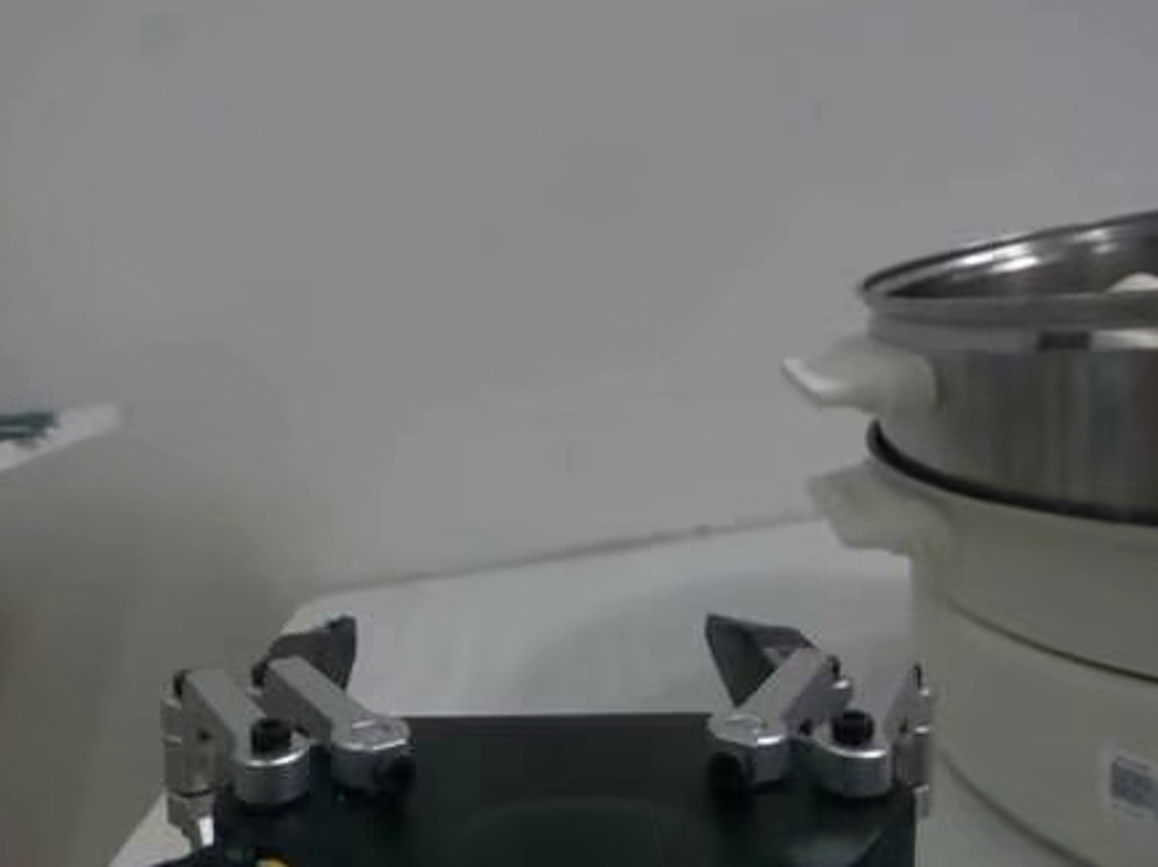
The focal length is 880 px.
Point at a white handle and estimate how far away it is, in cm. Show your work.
Location: (868, 377)
Edge pixels: (788, 376), (932, 376)
Apparent size = 932 - 788 = 144 px
Real size ≈ 5.6 cm
Depth = focal length * real size / apparent size = 880 * 5.6 / 144 = 34.2 cm
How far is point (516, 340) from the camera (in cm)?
72.8
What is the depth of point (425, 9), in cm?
68.0
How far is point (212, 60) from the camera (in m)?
0.701
